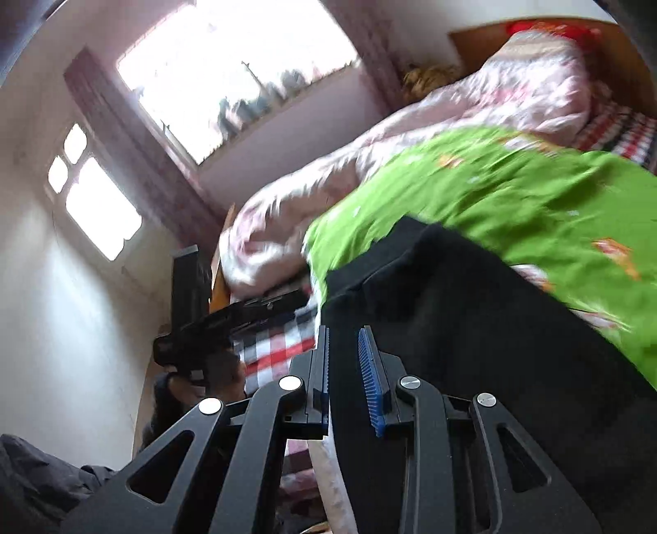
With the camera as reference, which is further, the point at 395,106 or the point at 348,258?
the point at 395,106

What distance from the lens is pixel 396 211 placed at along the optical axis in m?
0.391

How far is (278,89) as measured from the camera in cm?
161.2

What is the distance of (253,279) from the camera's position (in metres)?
0.751

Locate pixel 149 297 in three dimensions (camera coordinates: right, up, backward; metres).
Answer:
(-1.603, -0.222, -1.851)

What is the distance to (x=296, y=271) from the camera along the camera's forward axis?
2.460 feet

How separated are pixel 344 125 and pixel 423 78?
74.9cm

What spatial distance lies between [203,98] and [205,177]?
0.691 meters

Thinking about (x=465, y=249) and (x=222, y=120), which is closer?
(x=465, y=249)

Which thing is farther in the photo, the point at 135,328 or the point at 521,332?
the point at 135,328

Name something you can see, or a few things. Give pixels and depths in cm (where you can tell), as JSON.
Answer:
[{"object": "bright window", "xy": [230, 70]}, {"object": "green sheet", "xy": [513, 196], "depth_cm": 25.7}, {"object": "black pants", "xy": [472, 312], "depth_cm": 19.4}]

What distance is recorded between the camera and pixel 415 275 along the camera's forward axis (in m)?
0.251

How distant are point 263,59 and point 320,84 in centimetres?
54.1

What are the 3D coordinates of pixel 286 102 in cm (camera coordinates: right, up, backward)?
(-33.3, 135.6, -166.3)

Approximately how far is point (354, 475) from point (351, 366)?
0.326 ft

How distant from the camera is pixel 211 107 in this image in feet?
5.139

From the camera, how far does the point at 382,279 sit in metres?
0.269

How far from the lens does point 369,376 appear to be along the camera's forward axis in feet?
0.270
